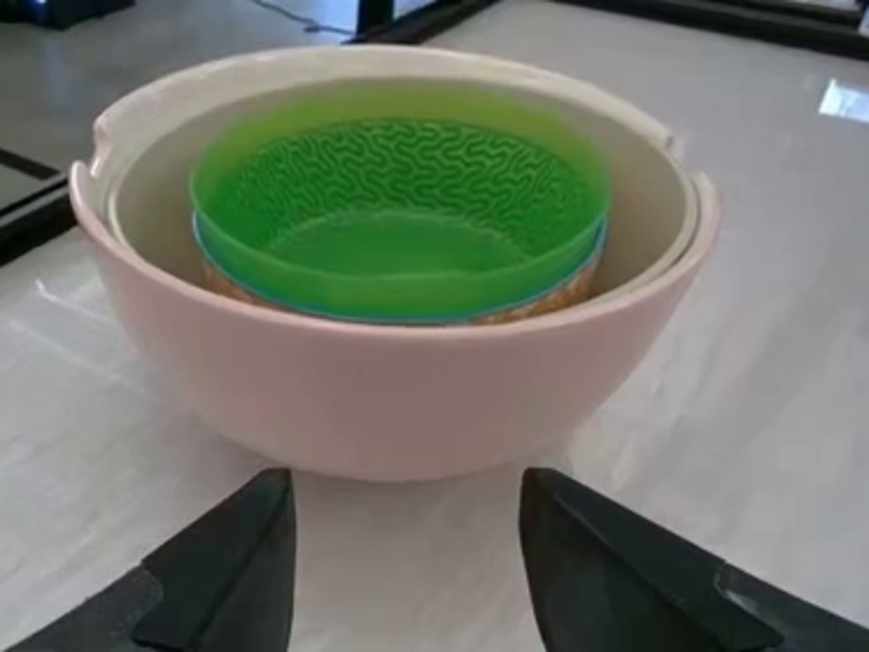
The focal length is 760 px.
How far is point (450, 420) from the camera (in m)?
0.18
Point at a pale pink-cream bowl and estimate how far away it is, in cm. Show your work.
Location: (364, 401)
Edge pixels: (101, 264), (700, 264)
Size in the image = 700 - 101 = 599 px
True size ≈ 14.9 cm
Depth = focal length × true size / size in the image = 760 × 14.9 / 599 = 18.9 cm
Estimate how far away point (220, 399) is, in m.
0.20
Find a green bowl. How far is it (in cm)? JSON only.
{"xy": [406, 203], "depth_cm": 28.9}
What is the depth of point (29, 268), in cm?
36.0
